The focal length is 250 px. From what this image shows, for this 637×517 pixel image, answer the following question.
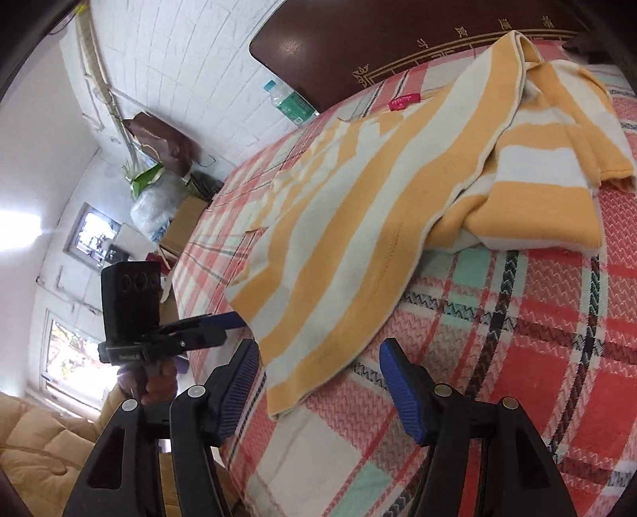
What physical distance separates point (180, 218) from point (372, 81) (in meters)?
1.18

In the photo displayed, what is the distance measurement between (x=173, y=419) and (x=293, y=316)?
0.390 feet

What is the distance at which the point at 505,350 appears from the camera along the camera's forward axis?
3.24 inches

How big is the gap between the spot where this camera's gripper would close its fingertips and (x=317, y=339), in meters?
0.03

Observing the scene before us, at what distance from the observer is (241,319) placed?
246mm

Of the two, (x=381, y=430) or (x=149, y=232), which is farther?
(x=149, y=232)

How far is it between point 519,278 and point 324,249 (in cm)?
12.1

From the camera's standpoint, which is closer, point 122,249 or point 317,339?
point 317,339

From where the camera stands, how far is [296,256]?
17.8 cm

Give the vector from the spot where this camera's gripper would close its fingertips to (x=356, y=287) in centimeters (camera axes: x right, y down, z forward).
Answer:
(2.1, -3.1, 1.6)

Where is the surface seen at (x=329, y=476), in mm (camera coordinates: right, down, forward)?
(6, 115, 109)

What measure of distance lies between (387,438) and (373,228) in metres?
0.12

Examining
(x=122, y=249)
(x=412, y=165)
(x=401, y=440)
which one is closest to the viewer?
(x=401, y=440)

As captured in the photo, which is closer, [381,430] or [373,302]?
[381,430]

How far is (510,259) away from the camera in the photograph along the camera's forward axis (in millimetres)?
96

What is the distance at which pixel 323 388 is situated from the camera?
145 millimetres

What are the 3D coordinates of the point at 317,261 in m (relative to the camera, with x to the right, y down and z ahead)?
(-0.002, -0.012, 0.167)

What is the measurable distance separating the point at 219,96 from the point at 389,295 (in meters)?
0.80

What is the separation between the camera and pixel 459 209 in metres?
0.10

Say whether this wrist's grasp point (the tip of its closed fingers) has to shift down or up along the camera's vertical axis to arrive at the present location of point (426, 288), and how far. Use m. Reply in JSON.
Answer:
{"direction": "up", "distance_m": 0.031}

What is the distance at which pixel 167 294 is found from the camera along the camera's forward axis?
124.4cm

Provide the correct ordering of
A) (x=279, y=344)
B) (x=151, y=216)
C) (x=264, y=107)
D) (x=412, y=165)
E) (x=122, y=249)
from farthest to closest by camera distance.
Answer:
(x=122, y=249) > (x=151, y=216) > (x=264, y=107) > (x=279, y=344) > (x=412, y=165)

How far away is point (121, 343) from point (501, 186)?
30.2cm

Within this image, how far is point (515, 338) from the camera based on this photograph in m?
0.08

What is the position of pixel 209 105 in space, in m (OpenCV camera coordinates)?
(-0.372, -0.587, 0.614)

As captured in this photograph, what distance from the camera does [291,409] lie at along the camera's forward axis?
15.3cm

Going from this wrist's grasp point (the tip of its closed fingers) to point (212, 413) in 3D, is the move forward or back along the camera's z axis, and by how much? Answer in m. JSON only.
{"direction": "back", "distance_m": 0.057}
